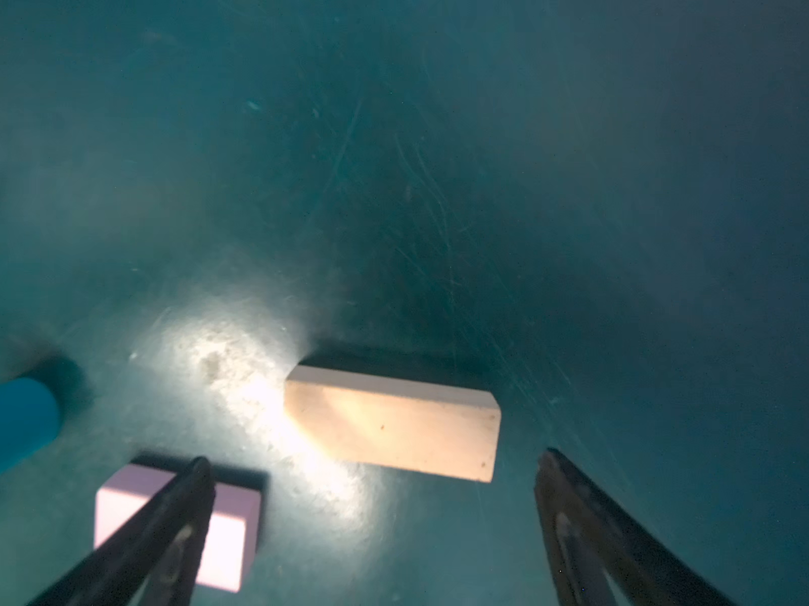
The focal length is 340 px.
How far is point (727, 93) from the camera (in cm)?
10.7
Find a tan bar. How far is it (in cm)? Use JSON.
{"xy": [392, 427], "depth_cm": 11.7}
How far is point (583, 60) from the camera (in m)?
0.110
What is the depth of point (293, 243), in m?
0.126
